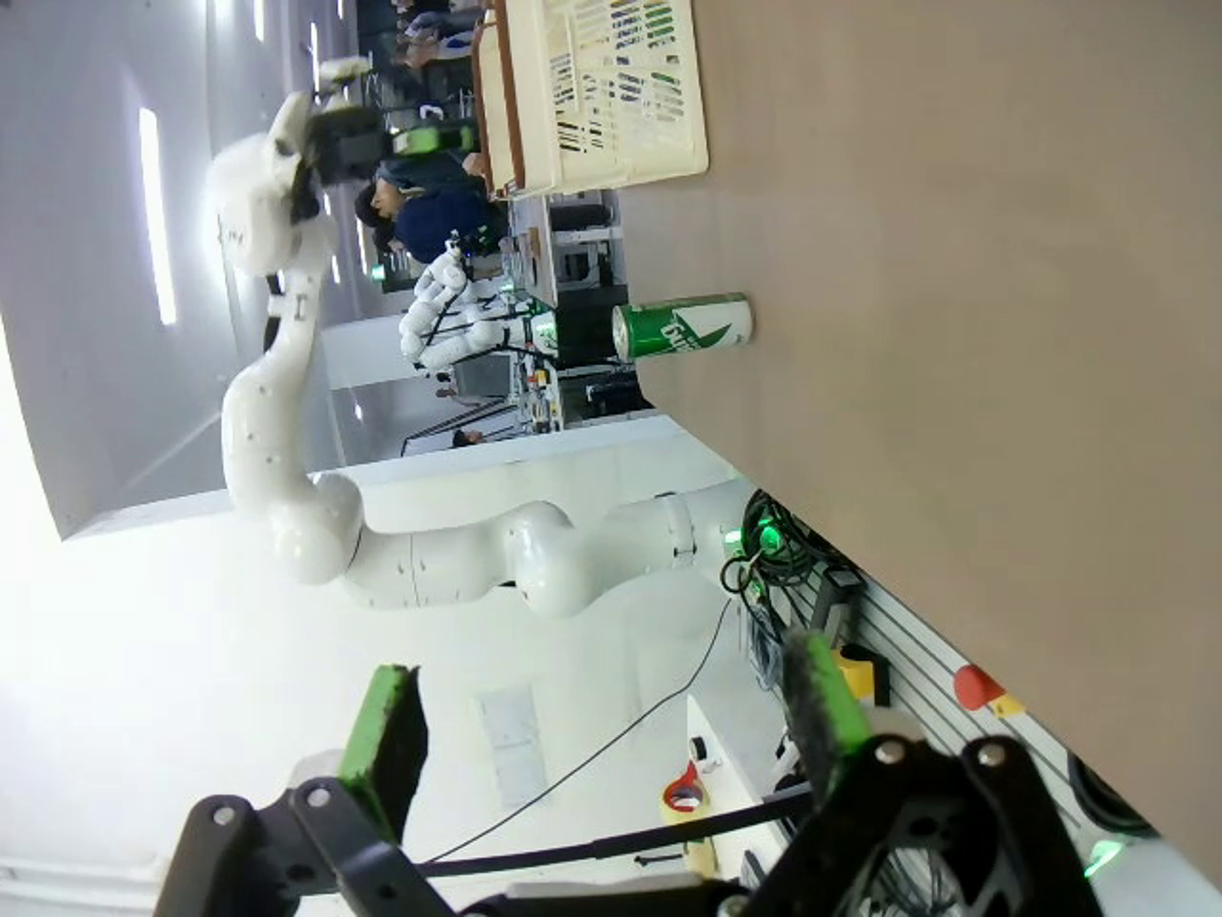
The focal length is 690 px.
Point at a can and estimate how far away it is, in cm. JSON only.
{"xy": [701, 323], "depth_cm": 64.2}
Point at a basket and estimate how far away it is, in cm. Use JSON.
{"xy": [596, 77], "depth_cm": 61.5}
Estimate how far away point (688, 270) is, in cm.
81.0
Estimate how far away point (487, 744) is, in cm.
221.9
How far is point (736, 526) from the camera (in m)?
0.999
